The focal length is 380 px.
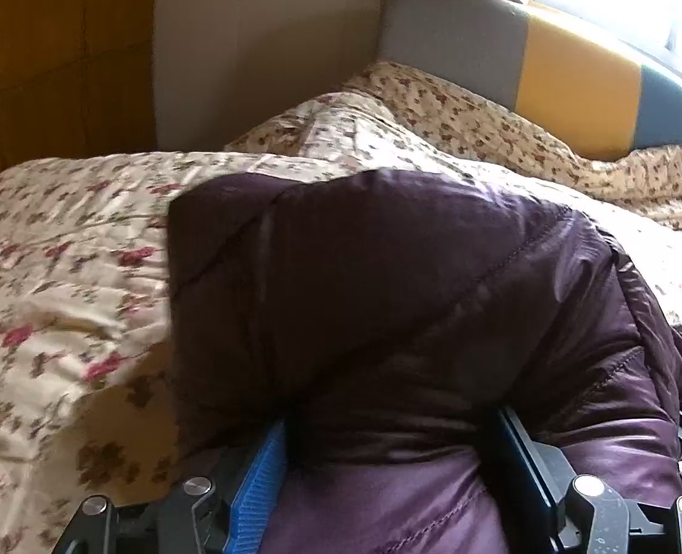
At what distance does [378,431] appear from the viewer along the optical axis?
0.10 m

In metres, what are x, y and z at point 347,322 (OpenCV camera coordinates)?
(0.002, 0.012, 0.100)

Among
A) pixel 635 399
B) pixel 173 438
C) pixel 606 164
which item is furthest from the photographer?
pixel 606 164

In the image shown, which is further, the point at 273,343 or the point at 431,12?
the point at 431,12

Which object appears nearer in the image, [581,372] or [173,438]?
[581,372]

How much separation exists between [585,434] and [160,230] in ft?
0.98

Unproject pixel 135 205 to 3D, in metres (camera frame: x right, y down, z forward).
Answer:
(-0.186, -0.068, 0.299)

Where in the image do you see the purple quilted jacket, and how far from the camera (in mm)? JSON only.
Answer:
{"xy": [394, 309], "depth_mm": 98}

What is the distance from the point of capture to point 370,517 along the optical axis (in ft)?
0.25

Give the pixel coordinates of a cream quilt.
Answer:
[28, 291]

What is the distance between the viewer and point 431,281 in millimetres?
98

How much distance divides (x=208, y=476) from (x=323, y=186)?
8.4 centimetres

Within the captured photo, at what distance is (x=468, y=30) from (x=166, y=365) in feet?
3.22

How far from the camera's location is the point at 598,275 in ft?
0.33

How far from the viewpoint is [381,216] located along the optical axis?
10.2cm

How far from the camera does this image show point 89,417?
15.1cm

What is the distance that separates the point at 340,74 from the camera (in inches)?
44.30

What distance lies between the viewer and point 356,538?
7.2 centimetres

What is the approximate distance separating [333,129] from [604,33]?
0.97 meters
